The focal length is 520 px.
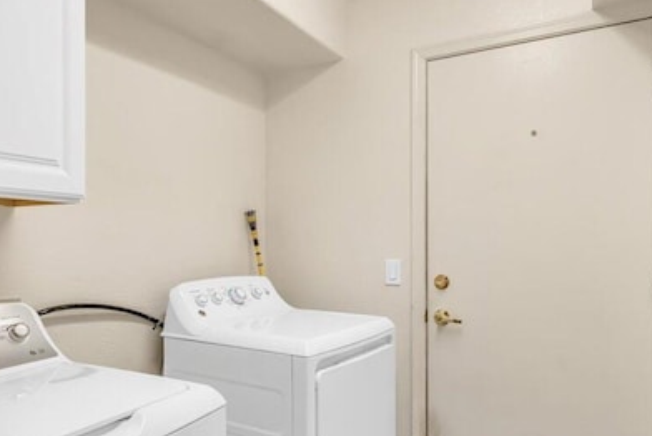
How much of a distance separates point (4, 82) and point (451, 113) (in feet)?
5.97

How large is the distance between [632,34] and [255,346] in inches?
72.4

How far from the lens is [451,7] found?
8.05ft

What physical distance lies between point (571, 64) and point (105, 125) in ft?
6.03

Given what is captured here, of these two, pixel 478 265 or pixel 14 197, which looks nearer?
pixel 14 197

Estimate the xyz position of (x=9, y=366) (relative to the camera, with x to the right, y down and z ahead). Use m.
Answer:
(-0.78, 0.36, 1.17)

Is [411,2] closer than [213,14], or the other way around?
[213,14]

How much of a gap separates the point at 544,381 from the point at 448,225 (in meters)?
0.76

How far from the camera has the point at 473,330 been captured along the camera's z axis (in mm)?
2327

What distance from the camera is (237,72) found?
2617 mm

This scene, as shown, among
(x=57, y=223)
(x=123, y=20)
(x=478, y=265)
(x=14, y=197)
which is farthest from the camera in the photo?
(x=478, y=265)

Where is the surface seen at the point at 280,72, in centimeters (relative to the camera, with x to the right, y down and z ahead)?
(-25, -76, 281)

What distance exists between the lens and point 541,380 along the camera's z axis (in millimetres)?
2198

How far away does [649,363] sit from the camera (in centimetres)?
205

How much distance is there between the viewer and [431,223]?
2443mm

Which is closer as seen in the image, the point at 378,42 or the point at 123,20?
the point at 123,20

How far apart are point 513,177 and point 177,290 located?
1.47 metres

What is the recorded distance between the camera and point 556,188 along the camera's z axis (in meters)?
2.22

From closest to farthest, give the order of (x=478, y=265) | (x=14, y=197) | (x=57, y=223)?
(x=14, y=197), (x=57, y=223), (x=478, y=265)

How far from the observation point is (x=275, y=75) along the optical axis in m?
2.83

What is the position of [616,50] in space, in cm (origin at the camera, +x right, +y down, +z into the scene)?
(110, -63, 217)

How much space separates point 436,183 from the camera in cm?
244

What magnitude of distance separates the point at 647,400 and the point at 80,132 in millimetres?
2198
